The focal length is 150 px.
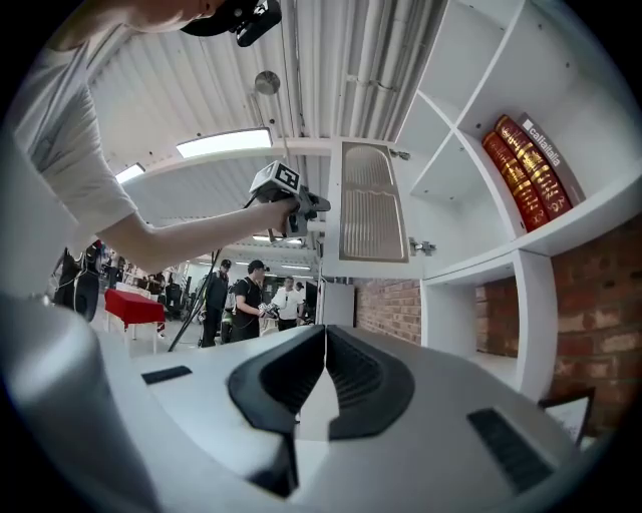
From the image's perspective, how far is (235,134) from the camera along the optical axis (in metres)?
1.084

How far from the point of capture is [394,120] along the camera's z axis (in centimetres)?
91.5

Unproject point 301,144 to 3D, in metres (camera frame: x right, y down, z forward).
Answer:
(-0.246, -1.198, 1.443)

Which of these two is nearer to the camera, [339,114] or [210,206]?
[339,114]

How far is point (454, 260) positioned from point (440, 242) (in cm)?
7.5

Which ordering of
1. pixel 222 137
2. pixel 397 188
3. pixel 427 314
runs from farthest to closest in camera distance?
pixel 222 137 > pixel 397 188 > pixel 427 314

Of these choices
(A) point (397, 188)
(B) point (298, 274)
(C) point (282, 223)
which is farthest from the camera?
(B) point (298, 274)

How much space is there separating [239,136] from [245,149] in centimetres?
33.8

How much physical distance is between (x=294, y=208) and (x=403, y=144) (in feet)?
2.156

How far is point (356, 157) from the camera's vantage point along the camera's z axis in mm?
552

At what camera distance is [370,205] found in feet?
1.562

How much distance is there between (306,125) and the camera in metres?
1.370

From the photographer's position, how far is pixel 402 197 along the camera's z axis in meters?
0.485

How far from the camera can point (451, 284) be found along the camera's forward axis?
1.188ft

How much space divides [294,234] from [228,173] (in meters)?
2.642

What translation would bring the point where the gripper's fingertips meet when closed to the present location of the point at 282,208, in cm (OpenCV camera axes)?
(-8.0, -14.7, 19.7)

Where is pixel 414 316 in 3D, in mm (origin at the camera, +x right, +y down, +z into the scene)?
(588, 404, 855)

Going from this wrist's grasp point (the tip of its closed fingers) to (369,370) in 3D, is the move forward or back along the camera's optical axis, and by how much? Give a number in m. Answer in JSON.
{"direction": "back", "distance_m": 0.046}

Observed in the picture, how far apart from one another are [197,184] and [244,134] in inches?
80.78

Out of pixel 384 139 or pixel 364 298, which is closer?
pixel 384 139

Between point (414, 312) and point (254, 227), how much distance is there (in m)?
1.026

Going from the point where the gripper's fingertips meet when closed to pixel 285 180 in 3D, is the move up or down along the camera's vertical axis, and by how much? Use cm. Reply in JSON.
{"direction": "up", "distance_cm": 19.8}

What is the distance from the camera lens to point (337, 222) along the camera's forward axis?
17.97 inches

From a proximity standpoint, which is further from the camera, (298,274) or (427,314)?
(298,274)

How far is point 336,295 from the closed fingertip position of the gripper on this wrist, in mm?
2362

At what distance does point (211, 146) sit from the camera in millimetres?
1171

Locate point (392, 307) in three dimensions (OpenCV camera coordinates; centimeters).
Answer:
(58.7, 45.6, 119.0)
